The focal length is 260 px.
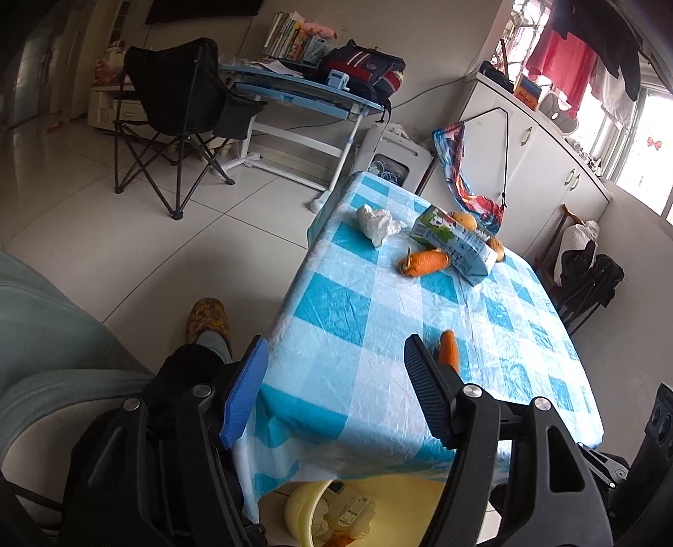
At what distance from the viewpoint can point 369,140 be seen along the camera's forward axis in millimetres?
1151

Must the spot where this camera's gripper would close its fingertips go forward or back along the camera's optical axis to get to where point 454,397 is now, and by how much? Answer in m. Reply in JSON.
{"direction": "back", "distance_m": 0.059}

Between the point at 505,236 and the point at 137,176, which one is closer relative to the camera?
the point at 137,176

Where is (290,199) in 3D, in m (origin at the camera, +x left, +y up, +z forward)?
(0.222, 0.367, 1.238)

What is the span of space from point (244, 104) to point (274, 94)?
228mm

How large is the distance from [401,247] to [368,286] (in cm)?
11.2

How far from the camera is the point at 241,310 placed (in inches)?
26.53

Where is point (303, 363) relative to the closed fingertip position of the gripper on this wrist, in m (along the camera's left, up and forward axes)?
(0.019, -0.021, 0.022)

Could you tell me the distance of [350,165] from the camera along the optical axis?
1.316m

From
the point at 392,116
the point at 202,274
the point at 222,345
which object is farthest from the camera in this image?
the point at 392,116

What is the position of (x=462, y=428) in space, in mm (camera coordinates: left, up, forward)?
(-39, -47, 62)

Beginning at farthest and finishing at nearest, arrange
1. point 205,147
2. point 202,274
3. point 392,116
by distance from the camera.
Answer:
point 392,116 → point 205,147 → point 202,274

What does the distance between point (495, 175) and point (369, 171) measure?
2.216ft

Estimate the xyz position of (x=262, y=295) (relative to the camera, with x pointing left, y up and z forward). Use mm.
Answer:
(214, -64, 744)

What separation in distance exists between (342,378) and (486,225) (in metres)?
1.359

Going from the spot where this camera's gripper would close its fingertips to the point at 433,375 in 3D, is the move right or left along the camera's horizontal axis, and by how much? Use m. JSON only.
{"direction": "right", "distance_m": 0.035}

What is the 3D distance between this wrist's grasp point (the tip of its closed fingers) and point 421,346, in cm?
4.7

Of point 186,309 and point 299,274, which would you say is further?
point 186,309

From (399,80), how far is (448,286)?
1055 mm

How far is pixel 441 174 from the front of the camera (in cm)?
118.1

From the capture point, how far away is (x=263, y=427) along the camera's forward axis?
13.3 centimetres

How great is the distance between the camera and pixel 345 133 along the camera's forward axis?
1.314m

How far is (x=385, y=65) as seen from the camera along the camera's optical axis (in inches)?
32.61

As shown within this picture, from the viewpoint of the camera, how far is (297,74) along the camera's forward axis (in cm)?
95.8

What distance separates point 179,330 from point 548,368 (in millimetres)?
741

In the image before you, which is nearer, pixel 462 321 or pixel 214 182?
pixel 462 321

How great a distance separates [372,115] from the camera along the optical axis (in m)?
1.137
